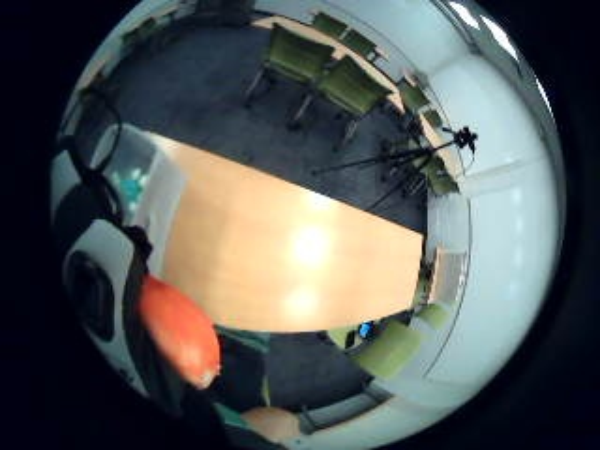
Which of the point at x=212, y=231 and the point at x=257, y=184 is the camera farther from?
the point at x=257, y=184
I'd like to know which is nearer the camera: the point at x=235, y=154 or the point at x=323, y=284.
the point at x=323, y=284
For this image, is the point at x=267, y=308 less than 46 cm away from the camera? Reply YES or NO.
YES
Is the point at x=332, y=248 more remote from the camera than the point at x=276, y=212? Reply YES or NO.
YES
Estimate how far the point at x=257, y=184 lies from the point at x=235, y=154 in the physical scene. Roughly is fine.
roughly 94 cm
Distance of the point at x=212, y=231 relative to the point at x=267, y=308? Roughly is fine.
roughly 25 cm
